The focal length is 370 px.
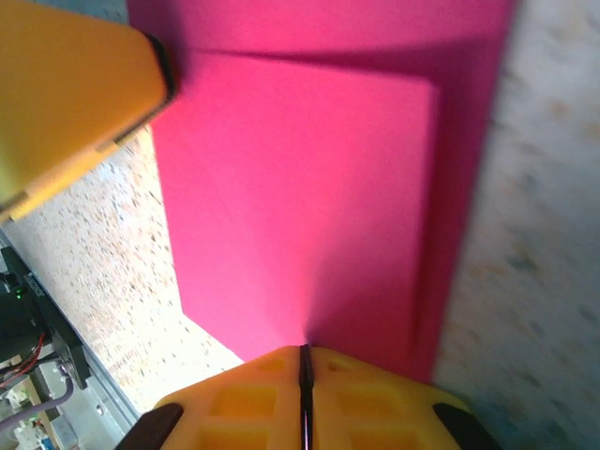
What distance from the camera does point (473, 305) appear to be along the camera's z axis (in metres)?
0.06

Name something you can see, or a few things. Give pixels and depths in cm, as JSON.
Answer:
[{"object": "paper", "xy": [300, 188], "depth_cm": 7.2}]

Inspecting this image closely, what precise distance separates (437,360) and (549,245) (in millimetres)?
30

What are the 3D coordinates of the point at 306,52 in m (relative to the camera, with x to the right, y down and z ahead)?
(0.001, -0.030, 0.061)

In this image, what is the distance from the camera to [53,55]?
62mm

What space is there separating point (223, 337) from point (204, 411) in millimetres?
64

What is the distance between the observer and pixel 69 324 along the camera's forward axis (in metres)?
0.34

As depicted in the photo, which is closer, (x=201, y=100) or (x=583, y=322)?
(x=583, y=322)

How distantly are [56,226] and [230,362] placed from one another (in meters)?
0.18

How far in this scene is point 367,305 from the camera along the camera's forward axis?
70 millimetres

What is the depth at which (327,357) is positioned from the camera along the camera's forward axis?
8.1 cm

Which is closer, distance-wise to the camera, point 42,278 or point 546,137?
point 546,137

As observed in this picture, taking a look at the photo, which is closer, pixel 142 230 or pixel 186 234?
pixel 186 234

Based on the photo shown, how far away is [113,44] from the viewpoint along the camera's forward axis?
2.75 inches

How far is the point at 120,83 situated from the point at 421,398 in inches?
3.20

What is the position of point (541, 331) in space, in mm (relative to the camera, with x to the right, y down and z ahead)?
(35, 15, 53)

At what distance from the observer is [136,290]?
0.17 m

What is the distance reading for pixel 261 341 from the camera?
0.11 metres
